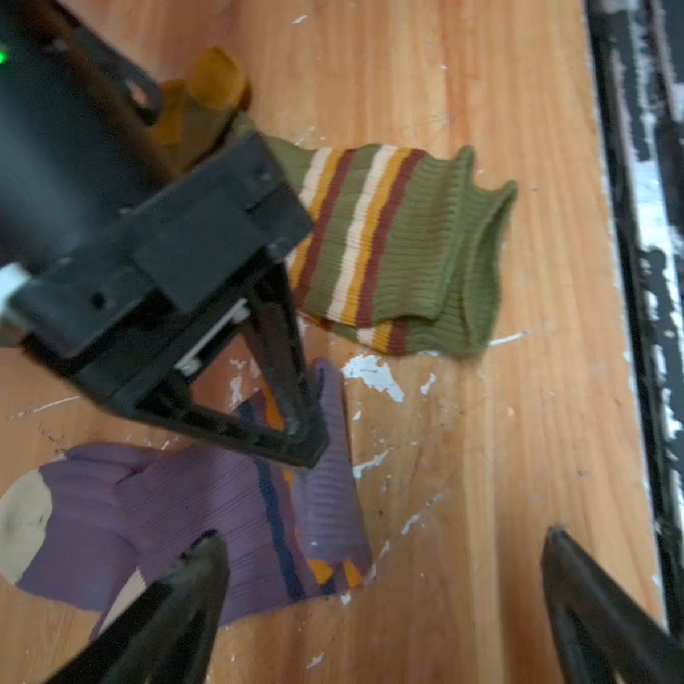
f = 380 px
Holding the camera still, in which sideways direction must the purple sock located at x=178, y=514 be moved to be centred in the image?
right
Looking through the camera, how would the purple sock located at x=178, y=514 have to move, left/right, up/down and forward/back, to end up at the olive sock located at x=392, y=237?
right: 126 mm; up: 147 mm; back: 32 mm
